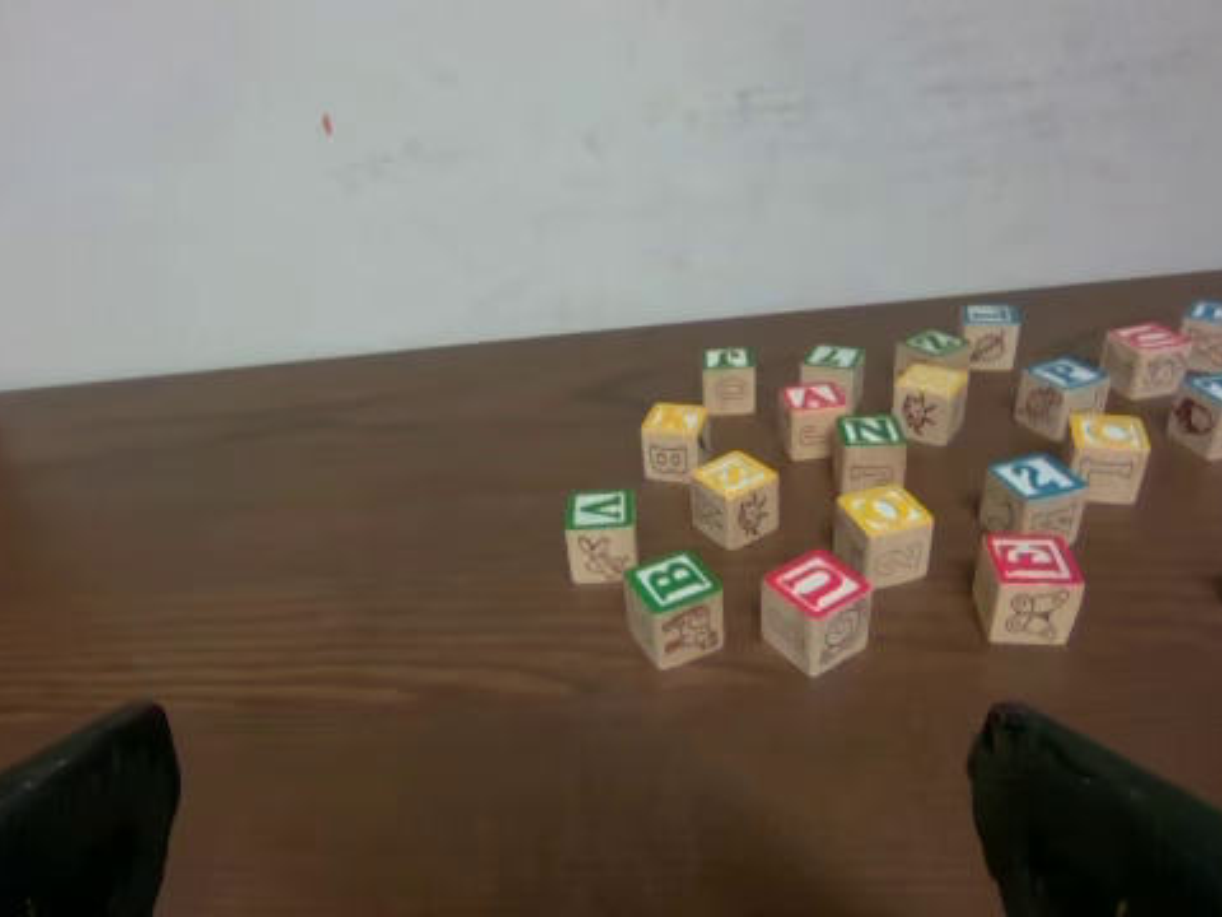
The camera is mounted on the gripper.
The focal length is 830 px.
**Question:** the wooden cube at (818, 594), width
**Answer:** It's about 45 mm across.

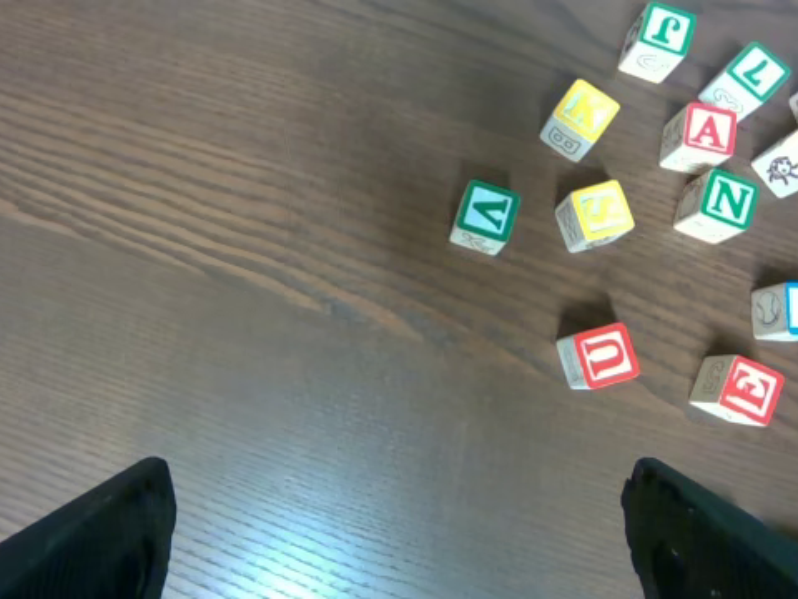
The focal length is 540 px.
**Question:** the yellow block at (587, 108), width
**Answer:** It's about 29 mm across.

